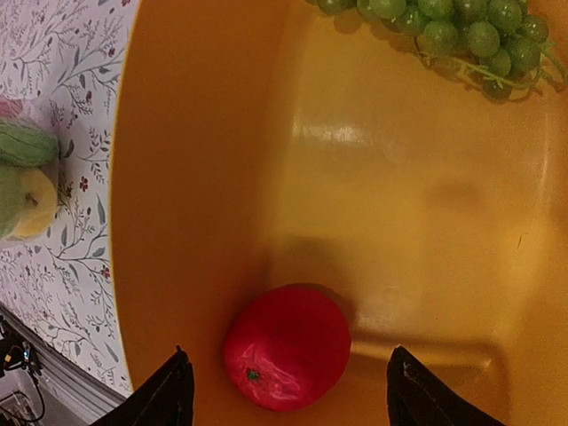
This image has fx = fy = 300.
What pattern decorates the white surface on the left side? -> Leafy sprigs and small flowers
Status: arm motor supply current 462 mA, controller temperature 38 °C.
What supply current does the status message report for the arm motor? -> The arm motor supply current is 462 mA.
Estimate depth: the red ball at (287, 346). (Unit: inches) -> 5.6 inches
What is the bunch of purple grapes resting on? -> The grapes are green; they're on a yellow-orange surface
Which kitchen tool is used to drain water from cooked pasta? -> A colander
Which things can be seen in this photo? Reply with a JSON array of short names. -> ["green grapes", "red tomato-like object", "yellow-orange container", "patterned covering", "green and yellow items at the left edge", "black gripper fingers"]
